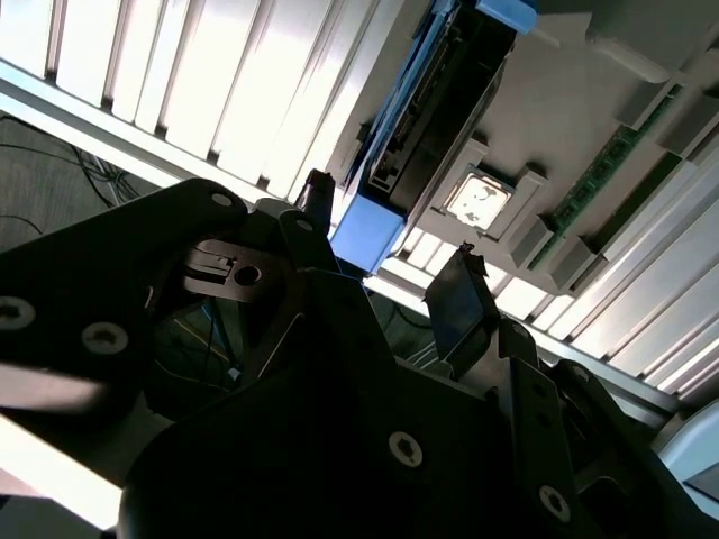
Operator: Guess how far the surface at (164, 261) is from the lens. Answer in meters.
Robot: 0.083 m
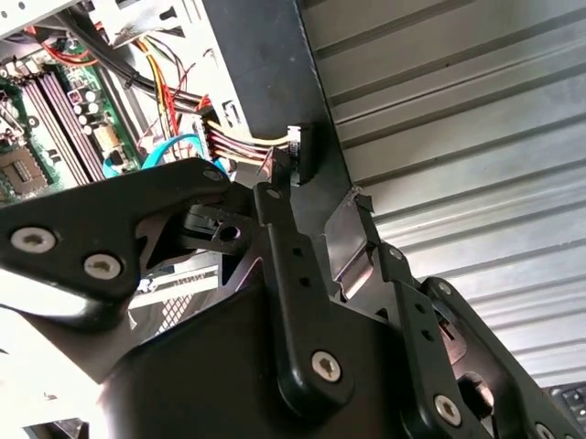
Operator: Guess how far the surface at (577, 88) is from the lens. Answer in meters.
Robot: 0.290 m
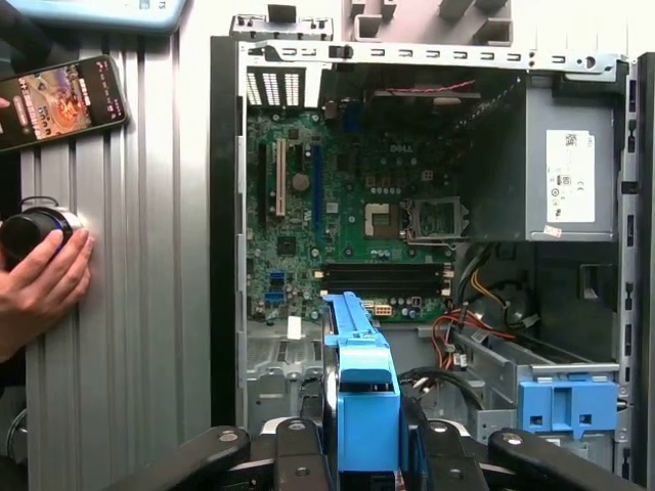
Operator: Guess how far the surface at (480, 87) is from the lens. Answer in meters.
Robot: 0.352 m
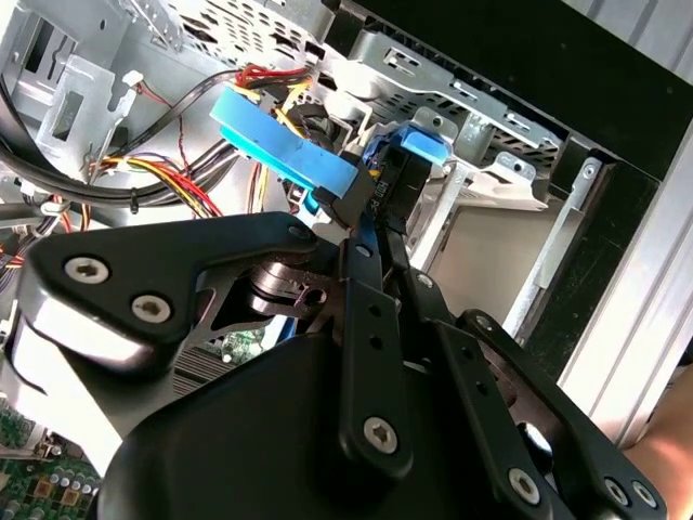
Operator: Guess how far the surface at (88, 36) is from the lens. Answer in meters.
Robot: 0.233 m
